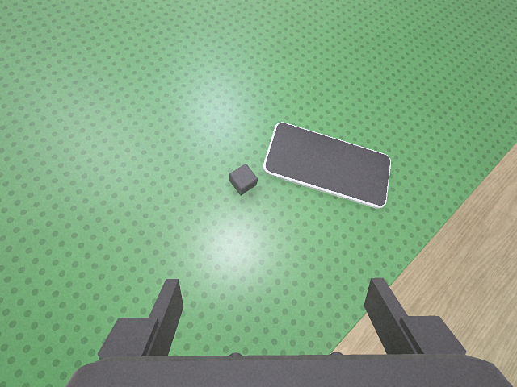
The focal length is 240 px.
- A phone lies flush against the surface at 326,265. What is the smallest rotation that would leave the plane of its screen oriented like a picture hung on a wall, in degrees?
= 90
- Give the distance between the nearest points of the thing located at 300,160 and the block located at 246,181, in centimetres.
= 1.8
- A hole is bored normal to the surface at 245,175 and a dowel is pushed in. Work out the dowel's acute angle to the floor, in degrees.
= 90
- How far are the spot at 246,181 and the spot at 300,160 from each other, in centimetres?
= 7.7
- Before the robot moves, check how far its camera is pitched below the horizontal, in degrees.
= 71
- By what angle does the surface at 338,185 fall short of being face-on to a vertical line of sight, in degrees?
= 0
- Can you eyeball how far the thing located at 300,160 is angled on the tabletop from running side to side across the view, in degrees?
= 16
